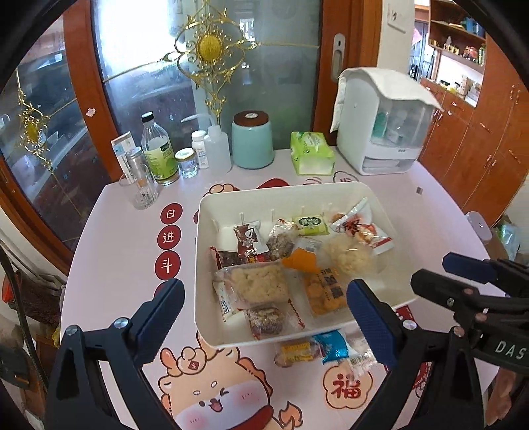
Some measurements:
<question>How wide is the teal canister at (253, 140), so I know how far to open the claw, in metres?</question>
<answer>0.106 m.</answer>
